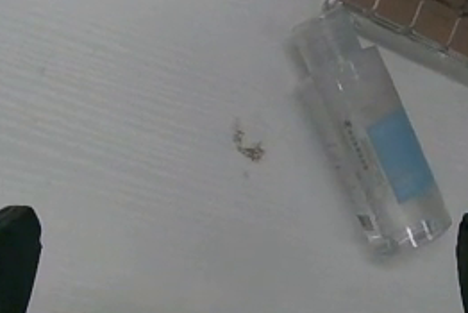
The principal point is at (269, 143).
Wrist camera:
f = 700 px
Question: Where in 3D space is the blue label, relative to the camera? Use the camera axes x right, y down, z forward and give the answer in centimeters.
Answer: [5.6, -0.3, 31.4]

